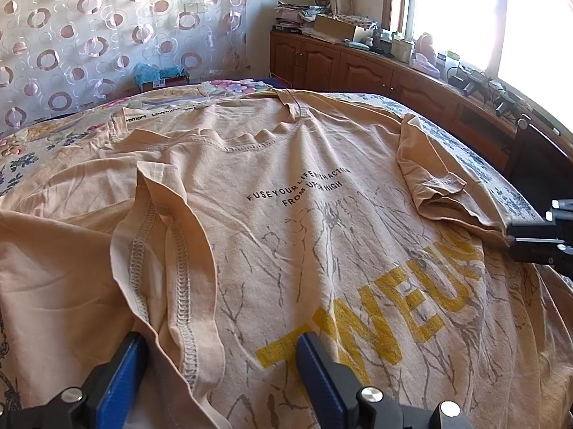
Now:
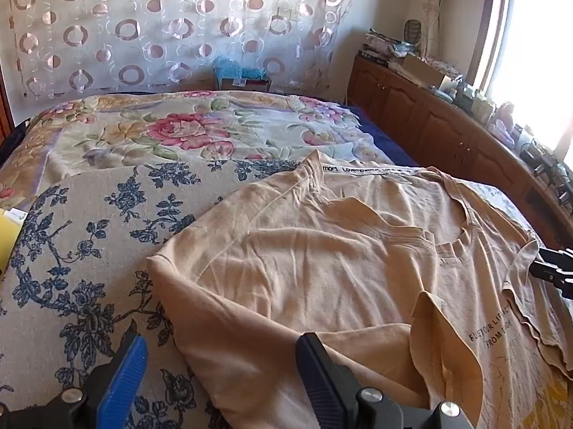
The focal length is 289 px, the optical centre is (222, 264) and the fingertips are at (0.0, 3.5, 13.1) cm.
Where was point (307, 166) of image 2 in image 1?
[110, 122]
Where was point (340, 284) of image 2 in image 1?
[100, 188]
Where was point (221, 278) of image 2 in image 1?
[23, 208]
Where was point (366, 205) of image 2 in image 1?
[149, 131]
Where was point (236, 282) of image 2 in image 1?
[30, 206]
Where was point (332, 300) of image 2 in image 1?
[90, 199]
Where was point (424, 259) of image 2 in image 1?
[193, 149]
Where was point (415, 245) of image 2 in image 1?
[184, 141]
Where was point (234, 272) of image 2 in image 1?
[30, 201]
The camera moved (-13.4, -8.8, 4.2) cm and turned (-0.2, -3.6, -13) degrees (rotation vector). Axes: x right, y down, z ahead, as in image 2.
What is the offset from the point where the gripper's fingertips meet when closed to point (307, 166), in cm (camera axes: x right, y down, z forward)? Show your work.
In image 1: (110, 122)
Lens distortion: too large to triangulate
Depth ≈ 22.2 cm
Right of the camera ≈ 7.1 cm
Down from the camera ≈ -8.1 cm
Offset = (right, down, depth) − fingertips = (7.1, -8.1, 22.2) − (0.0, 3.5, 13.1) = (7.1, -11.6, 9.1) cm
Is that point where the fingertips would close? no
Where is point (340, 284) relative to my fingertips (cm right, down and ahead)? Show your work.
In image 1: (100, 188)
Lens distortion: too large to triangulate
Depth ≈ 16.0 cm
Right of the camera ≈ 6.9 cm
Down from the camera ≈ 1.2 cm
Offset = (right, down, depth) − fingertips = (6.9, 1.2, 16.0) − (0.0, 3.5, 13.1) = (6.9, -2.3, 2.9) cm
Is that point where the fingertips would close? no
